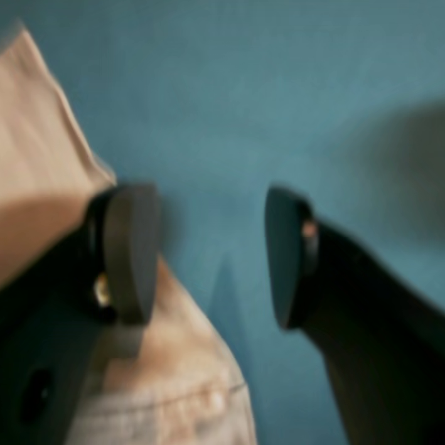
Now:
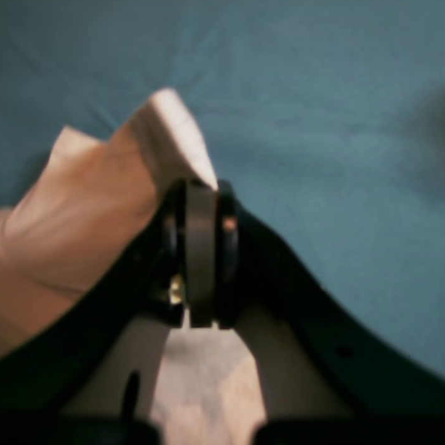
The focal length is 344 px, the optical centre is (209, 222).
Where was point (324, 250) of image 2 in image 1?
[240, 315]
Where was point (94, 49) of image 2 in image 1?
out of view
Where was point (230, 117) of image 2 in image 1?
[108, 132]
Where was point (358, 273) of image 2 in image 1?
[283, 342]
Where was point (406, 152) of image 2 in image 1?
[339, 185]
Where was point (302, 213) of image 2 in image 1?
[212, 268]
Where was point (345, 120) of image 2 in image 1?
[265, 141]
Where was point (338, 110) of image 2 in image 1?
[256, 128]
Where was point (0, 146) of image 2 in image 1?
out of view
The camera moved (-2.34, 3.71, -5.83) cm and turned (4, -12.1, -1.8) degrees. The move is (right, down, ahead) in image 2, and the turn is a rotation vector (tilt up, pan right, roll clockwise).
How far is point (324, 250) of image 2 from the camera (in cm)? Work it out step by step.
Same point in image 1: (240, 315)
Lens distortion: small
Corrected for the turn = (240, 315) rotated by (-4, 12.1, 1.8) degrees = (314, 348)
Shift in y = 348 - 250 = 98 px
Pixels from centre = 348 - 222 = 126 px
Depth = (focal length * move down - pixels from centre * move ahead) / shift = (344 * 3.71 - 126 * (-5.83)) / 98 = (1276.24 - (-734.58)) / 98 = 2010.82 / 98 = 20.5 cm
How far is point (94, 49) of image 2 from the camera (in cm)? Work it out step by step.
Same point in image 1: out of view, so can't triangulate
Depth: about 23.5 cm
